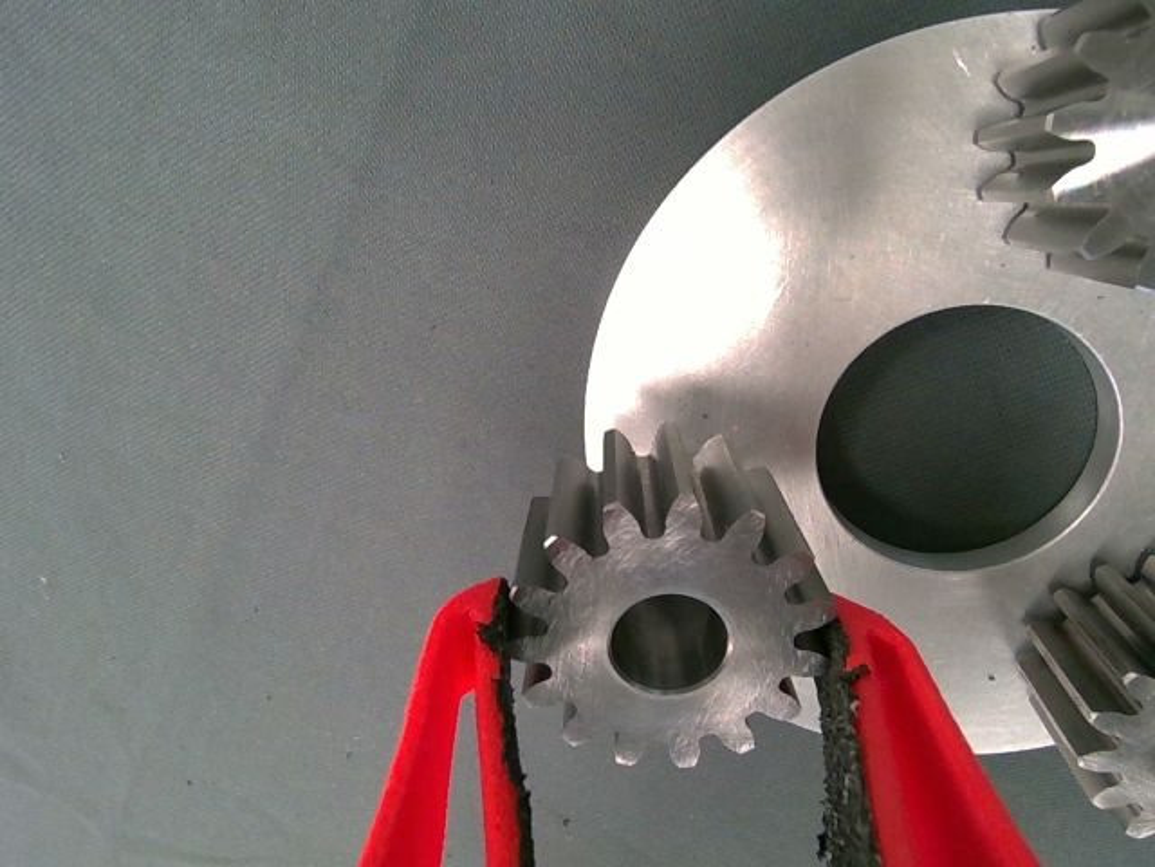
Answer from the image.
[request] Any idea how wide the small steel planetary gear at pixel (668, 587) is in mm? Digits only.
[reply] 38
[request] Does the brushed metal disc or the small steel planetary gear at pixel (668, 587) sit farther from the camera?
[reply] brushed metal disc
